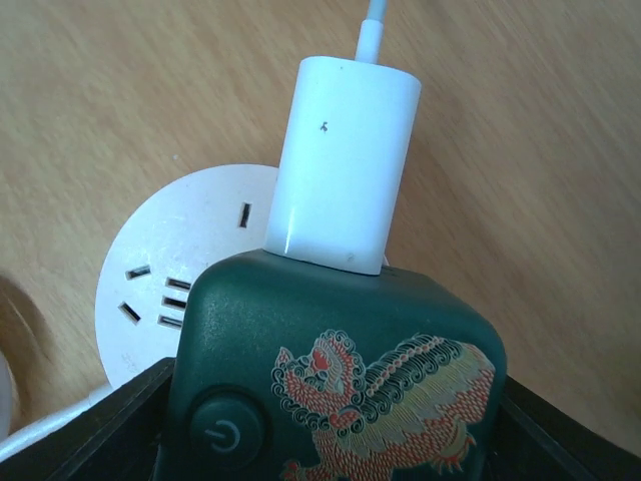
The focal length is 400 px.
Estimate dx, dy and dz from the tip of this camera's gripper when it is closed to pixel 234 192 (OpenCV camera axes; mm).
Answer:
(-27, -48, 31)

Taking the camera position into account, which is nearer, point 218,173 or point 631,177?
point 218,173

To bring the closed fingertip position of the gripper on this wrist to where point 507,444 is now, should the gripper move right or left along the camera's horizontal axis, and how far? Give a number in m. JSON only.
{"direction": "right", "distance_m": 0.032}

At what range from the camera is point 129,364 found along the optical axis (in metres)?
0.128

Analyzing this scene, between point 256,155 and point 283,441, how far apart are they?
0.115 metres

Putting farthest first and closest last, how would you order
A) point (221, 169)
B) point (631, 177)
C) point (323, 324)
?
point (631, 177), point (221, 169), point (323, 324)

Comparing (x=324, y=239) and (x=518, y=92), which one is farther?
(x=518, y=92)

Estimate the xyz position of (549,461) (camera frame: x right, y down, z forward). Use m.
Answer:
(0.033, 0.032, 0.055)

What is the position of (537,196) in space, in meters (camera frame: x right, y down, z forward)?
(0.086, -0.016, 0.153)

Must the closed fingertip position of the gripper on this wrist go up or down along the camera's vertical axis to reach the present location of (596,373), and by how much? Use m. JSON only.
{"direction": "down", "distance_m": 0.019}

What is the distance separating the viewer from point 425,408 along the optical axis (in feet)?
0.206

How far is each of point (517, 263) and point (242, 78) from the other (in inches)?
5.16

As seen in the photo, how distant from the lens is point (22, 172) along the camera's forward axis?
160 mm

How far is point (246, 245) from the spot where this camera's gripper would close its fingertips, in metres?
0.050

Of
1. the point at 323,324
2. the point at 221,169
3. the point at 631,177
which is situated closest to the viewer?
the point at 323,324

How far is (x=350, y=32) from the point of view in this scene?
0.156 m

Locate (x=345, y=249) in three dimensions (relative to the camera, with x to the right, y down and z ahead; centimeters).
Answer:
(0.5, 0.2, 7.9)

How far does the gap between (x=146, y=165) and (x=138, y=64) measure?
42mm

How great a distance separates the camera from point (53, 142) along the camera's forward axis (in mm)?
160

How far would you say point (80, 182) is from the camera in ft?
0.523

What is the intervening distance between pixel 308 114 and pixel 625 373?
161mm

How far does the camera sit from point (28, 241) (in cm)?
16.0

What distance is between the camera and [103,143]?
15.9cm

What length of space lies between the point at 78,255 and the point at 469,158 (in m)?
0.162

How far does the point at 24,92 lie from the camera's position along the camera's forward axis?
6.32 inches

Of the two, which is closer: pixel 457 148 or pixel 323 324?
pixel 323 324
